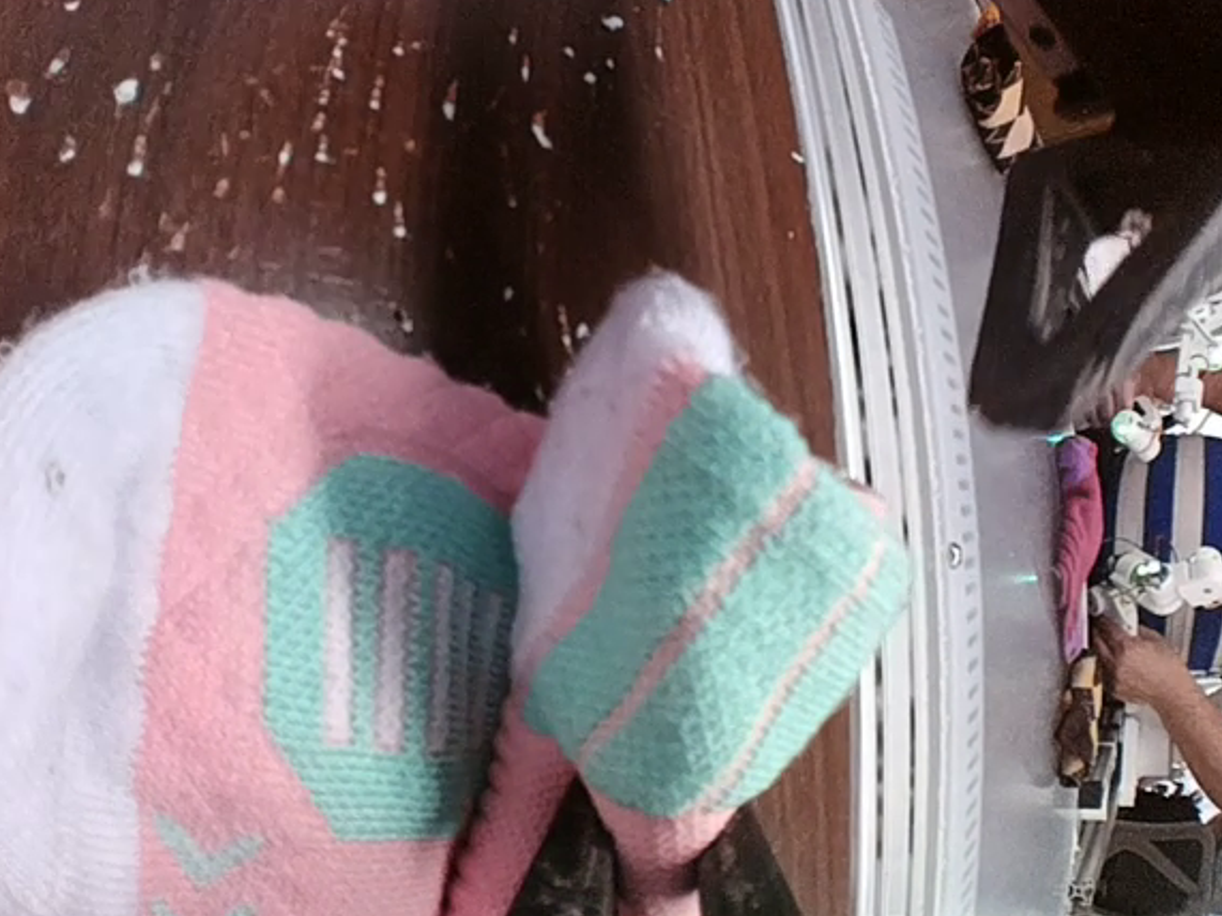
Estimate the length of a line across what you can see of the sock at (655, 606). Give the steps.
Physical span ≈ 4.4 cm
Edge pixels: (514, 517), (827, 715)
Span in pixels = √((827 - 514)² + (715 - 517)²) = 370 px
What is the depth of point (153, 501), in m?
0.062
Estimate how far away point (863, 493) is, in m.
0.073
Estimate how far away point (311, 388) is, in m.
0.081
